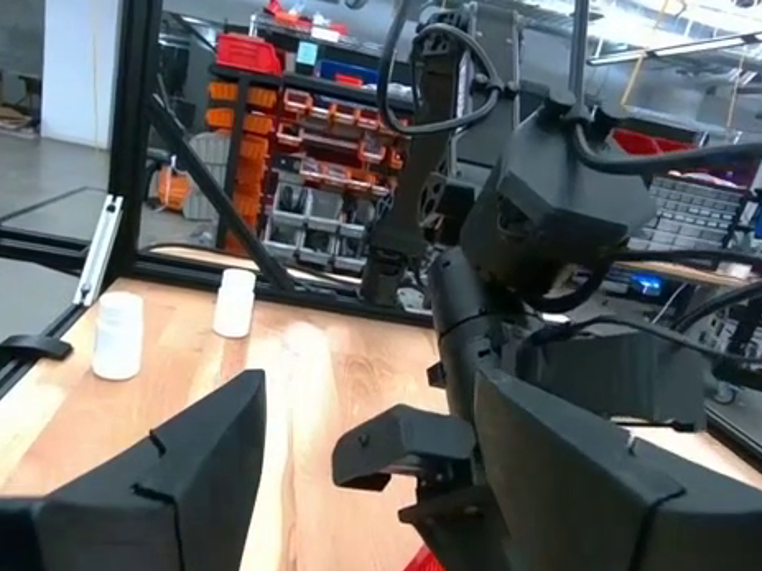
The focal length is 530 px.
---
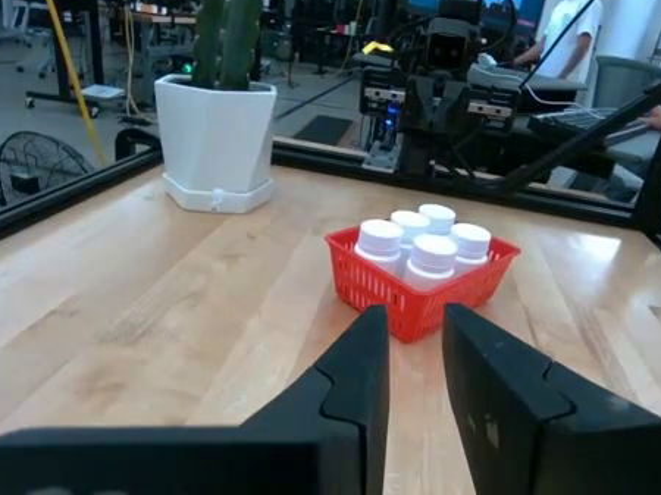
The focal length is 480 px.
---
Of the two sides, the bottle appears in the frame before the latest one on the left.
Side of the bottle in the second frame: right.
